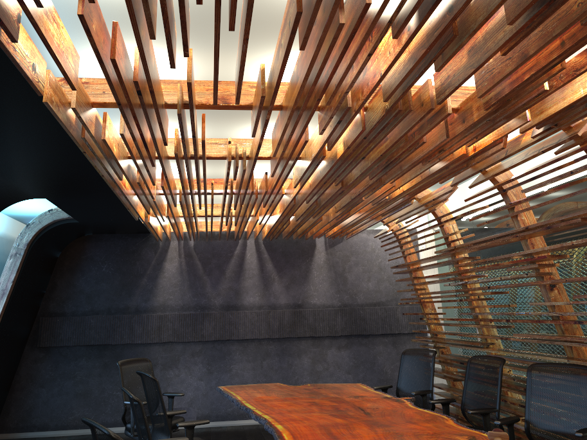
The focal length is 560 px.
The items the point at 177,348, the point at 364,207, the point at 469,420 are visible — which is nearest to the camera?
the point at 469,420

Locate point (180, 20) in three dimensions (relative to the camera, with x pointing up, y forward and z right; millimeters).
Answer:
(839, 2289, -477)

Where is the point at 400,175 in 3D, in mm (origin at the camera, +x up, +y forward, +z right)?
(432, 5398, 1026)

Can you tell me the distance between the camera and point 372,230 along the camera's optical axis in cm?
1040

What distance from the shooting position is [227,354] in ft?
31.9

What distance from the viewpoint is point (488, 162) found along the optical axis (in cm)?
506

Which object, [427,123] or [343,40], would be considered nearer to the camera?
[343,40]

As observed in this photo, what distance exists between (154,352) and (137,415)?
569 centimetres

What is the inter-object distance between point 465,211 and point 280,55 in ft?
22.2

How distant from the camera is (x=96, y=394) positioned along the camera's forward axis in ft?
30.7

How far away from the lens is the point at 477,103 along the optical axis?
3.79m

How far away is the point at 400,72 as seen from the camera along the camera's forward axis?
10.0 ft

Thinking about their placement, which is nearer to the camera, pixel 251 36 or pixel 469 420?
pixel 251 36

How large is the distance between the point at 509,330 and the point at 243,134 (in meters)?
4.66

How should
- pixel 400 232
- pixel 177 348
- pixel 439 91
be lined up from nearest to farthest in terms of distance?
1. pixel 439 91
2. pixel 400 232
3. pixel 177 348

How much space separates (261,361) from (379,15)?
26.8 feet

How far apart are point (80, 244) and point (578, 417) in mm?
7686

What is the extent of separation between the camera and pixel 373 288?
1024 centimetres

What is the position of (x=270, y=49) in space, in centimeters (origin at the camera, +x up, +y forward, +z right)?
(125, 401, -17)

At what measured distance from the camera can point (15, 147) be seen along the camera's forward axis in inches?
175

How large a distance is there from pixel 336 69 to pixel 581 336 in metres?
3.60

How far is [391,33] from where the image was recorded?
2535 mm

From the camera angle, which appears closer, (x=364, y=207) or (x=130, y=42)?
(x=130, y=42)
